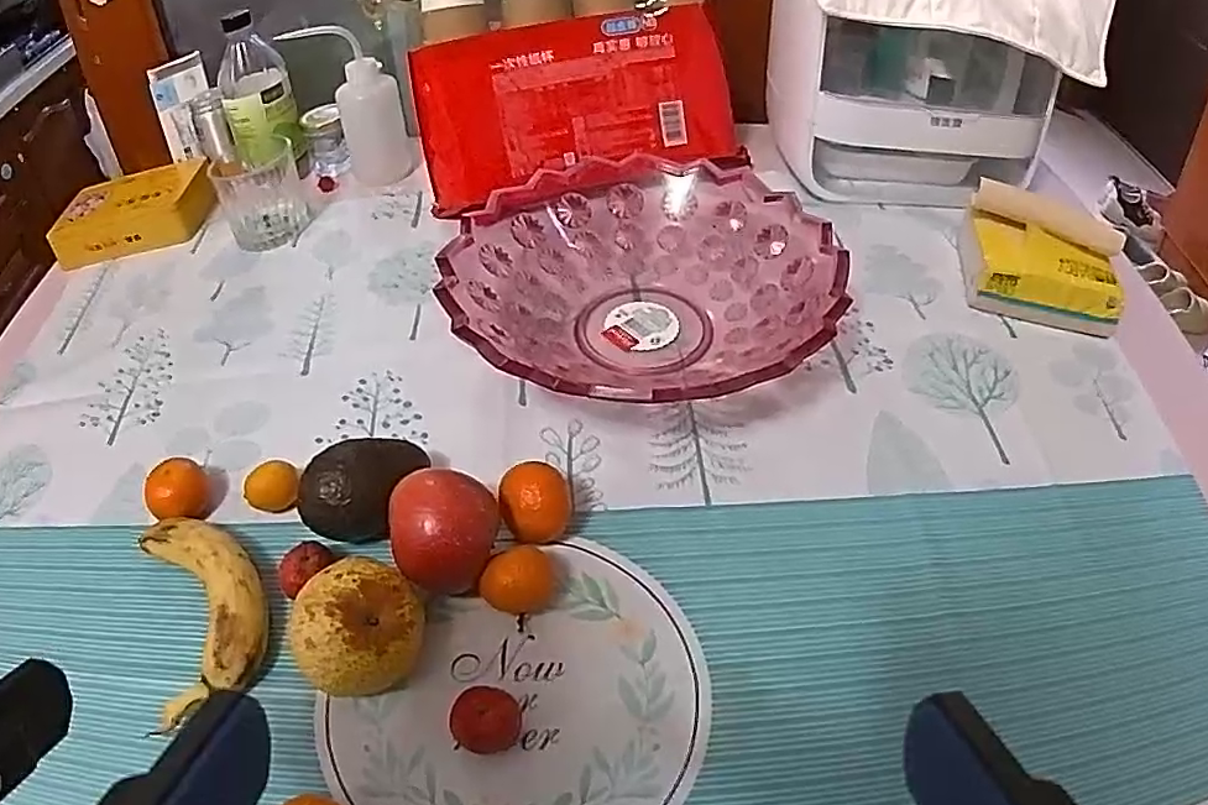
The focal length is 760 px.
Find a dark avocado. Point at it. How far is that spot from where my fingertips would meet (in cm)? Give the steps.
Where the fingertips would meet: pixel (593, 683), depth ≈ 12.9 cm
Dark avocado: pixel (348, 480), depth ≈ 40.1 cm
Ahead = object depth - fingertip depth = 40.1 - 12.9 = 27.2 cm
Right of the fingertips ≈ -13.3 cm
Down from the fingertips ≈ -3.3 cm
Total distance = √(ahead² + right² + down²) = √(27.2² + (-13.3)² + (-3.3)²) = 30.5 cm
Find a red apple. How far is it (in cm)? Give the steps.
Location: (444, 519)
Edge pixels: (427, 588), (453, 471)
Apparent size = √((453 - 427)² + (588 - 471)²) = 120 px
Physical size ≈ 6.1 cm
Distance = focal length × physical size / apparent size = 760 × 6.1 / 120 = 38.6 cm
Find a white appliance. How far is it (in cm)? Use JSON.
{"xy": [931, 17], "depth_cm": 45.7}
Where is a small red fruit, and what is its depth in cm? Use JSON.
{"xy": [485, 720], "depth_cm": 33.7}
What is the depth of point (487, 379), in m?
0.511
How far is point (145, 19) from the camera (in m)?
0.619
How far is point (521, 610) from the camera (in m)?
0.383
